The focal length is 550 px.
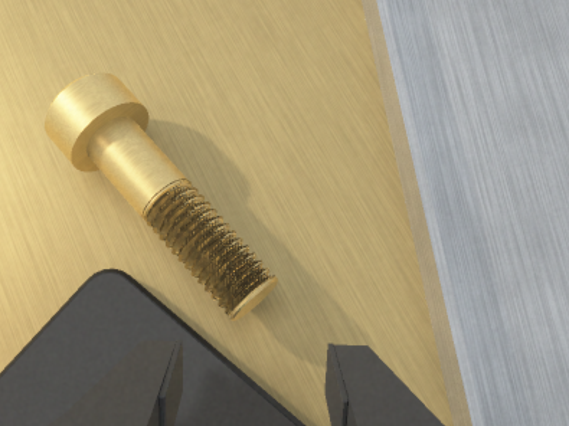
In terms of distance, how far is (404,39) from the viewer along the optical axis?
0.214 metres

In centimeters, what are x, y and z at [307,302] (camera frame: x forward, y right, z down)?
(18.3, 0.8, 3.0)

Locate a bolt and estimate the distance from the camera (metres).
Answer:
(154, 187), 0.168 metres

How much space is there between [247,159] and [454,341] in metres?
0.094

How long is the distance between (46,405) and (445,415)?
12.4 centimetres

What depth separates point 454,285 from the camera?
184 mm

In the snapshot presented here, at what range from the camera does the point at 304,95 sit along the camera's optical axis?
0.209 m

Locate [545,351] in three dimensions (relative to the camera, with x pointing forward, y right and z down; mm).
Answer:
(178, 84, 45)

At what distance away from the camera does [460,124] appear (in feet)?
0.666

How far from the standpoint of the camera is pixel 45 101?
20.5cm

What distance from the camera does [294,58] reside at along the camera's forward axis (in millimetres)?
214

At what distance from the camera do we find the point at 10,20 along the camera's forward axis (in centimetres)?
21.6

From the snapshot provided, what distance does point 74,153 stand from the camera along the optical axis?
0.572ft
